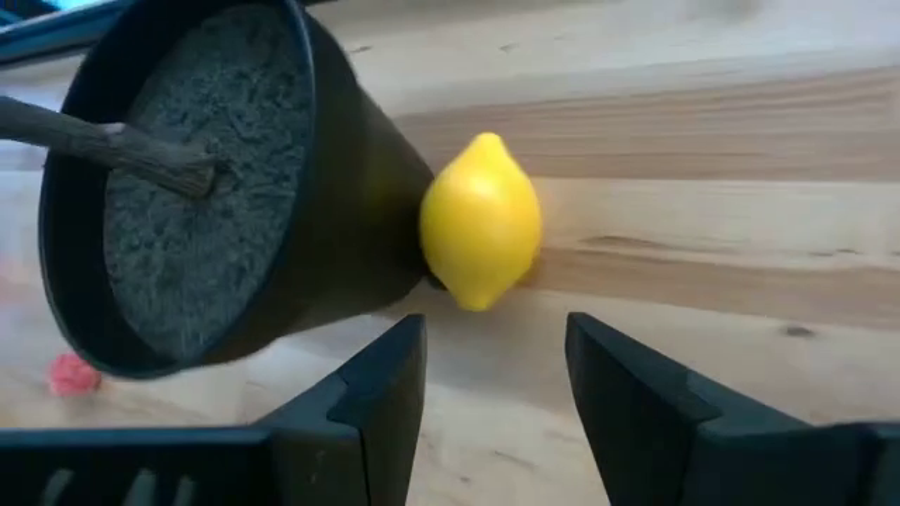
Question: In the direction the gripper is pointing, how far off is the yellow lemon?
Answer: 1.9 inches

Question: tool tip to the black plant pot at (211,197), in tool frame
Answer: left by 3.4 inches, up by 0.9 inches, forward by 1.6 inches

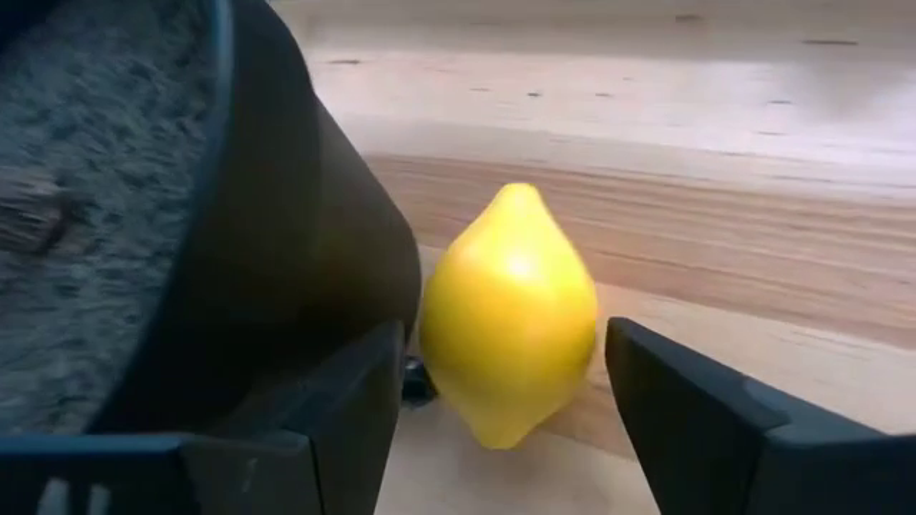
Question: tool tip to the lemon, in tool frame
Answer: left by 0.1 inches, up by 0.4 inches, back by 0.4 inches

